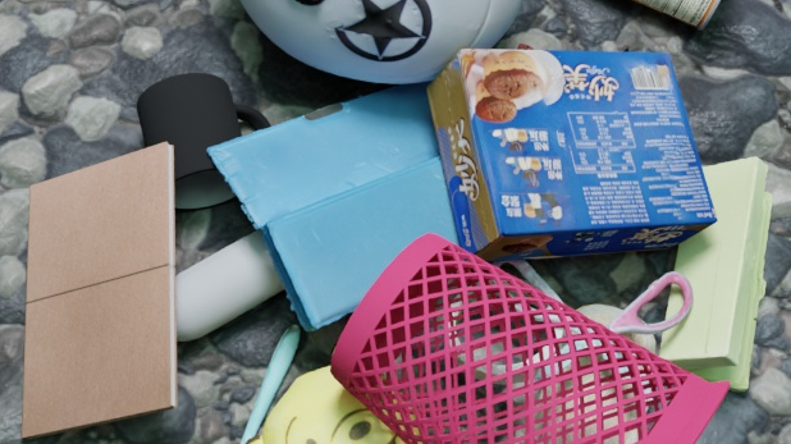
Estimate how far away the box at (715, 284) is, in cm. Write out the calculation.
Endpoints: (742, 158), (703, 377)
True size ~ 18.6 cm
Size in the image = sqrt((742 - 703)**2 + (377 - 158)**2) = 222 px
Focal length ~ 1170 px
Distance from the camera = focal length * true size / size in the image = 1170 * 18.6 / 222 = 98.0 cm
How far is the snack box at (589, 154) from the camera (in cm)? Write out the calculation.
Endpoints: (439, 156), (699, 156)
True size ~ 20.9 cm
Size in the image = 699 - 439 = 260 px
Distance from the camera = focal length * true size / size in the image = 1170 * 20.9 / 260 = 94.0 cm
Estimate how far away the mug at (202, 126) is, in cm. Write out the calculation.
Endpoints: (202, 73), (202, 208)
True size ~ 11.2 cm
Size in the image = 208 - 73 = 135 px
Distance from the camera = focal length * true size / size in the image = 1170 * 11.2 / 135 = 97.1 cm
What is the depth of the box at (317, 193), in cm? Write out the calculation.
Endpoints: (215, 165), (427, 95)
True size ~ 17.7 cm
Size in the image = sqrt((427 - 215)**2 + (165 - 95)**2) = 223 px
Distance from the camera = focal length * true size / size in the image = 1170 * 17.7 / 223 = 92.9 cm
